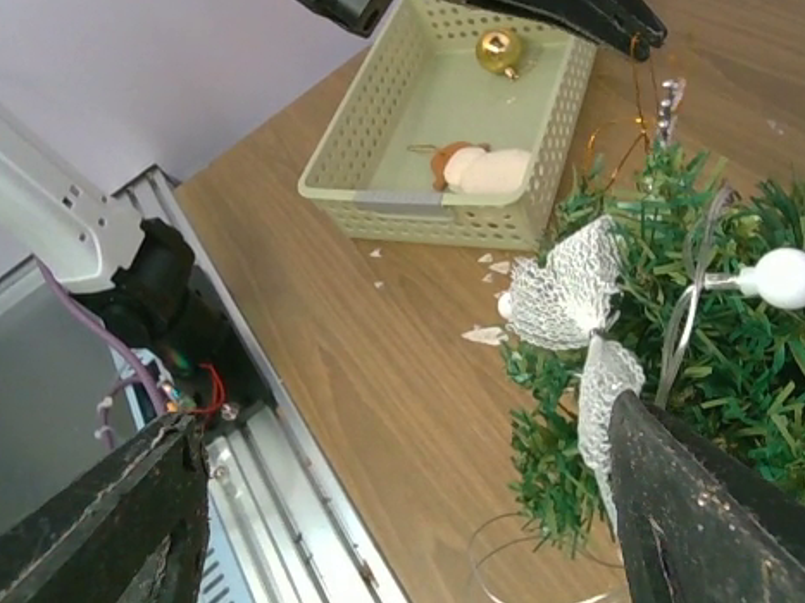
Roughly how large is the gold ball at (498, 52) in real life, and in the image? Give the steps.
Physical size ≈ 4.6 cm
Edges: (493, 74), (504, 28)
Size in the image = sqrt((504 - 493)^2 + (74 - 28)^2) = 47 px
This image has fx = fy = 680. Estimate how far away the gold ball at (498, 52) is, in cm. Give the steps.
Distance from the camera = focal length * physical size / size in the image = 680 * 4.6 / 47 = 66.6 cm
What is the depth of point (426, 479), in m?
0.464
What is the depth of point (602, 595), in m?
0.382
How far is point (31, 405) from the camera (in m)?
0.657
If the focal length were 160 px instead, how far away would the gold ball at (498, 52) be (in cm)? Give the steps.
Distance from the camera = focal length * physical size / size in the image = 160 * 4.6 / 47 = 15.7 cm
